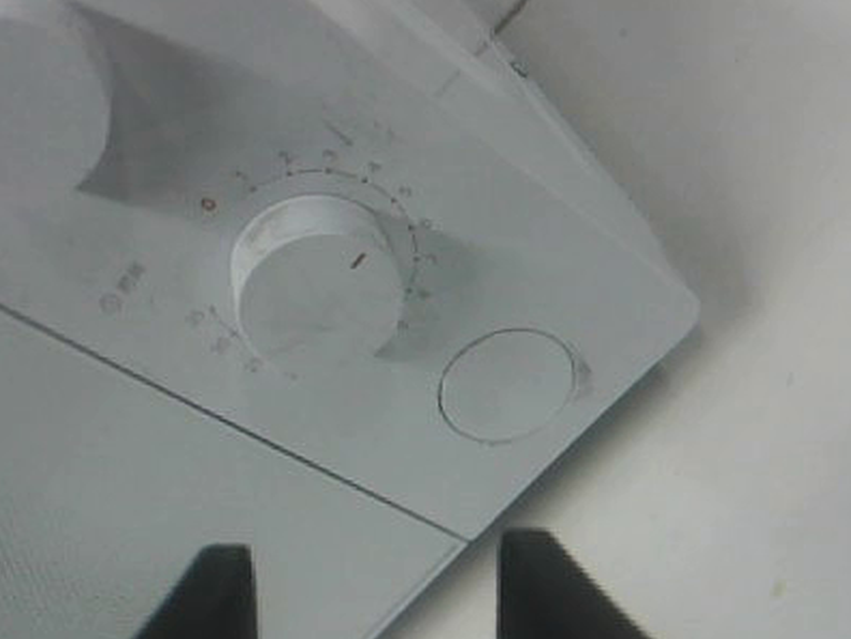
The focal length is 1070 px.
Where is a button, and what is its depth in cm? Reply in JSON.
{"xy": [508, 384], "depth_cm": 26.9}
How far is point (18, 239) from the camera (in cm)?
22.8
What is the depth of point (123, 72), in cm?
21.1
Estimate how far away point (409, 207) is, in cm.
23.7
